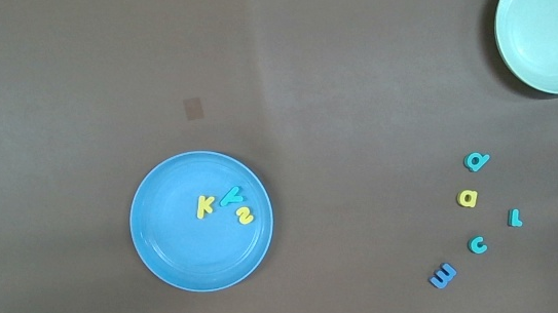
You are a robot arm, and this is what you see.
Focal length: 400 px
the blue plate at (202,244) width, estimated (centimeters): 19.7
